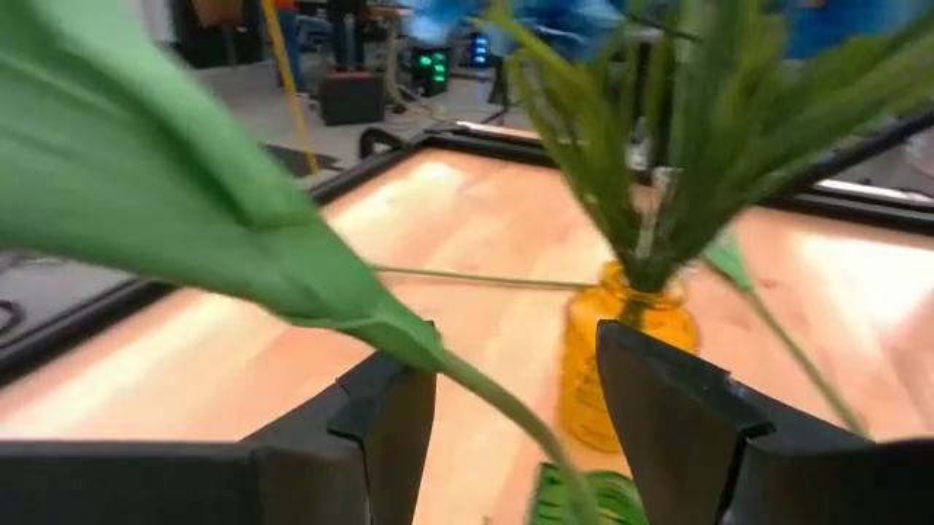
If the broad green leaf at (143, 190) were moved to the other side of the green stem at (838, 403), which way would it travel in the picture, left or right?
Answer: Right
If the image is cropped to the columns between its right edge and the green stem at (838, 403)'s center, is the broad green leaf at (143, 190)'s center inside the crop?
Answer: No
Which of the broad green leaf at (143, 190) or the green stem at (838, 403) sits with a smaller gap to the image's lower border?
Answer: The green stem
